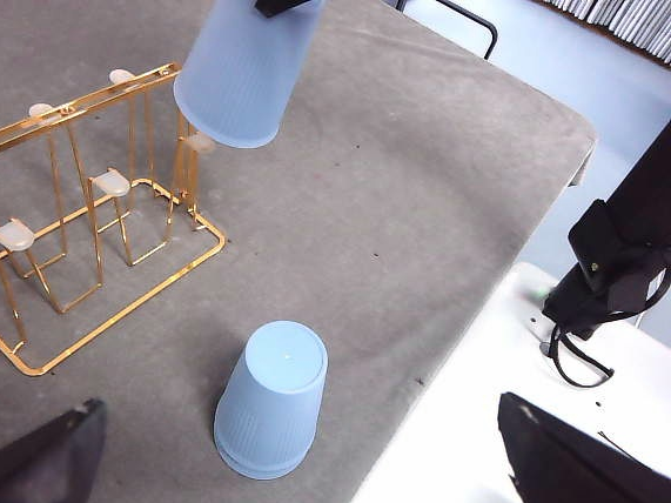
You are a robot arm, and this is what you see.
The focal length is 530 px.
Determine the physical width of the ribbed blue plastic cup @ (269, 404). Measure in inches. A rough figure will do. about 3 inches
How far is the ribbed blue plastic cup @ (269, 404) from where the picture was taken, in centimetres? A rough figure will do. about 36 centimetres
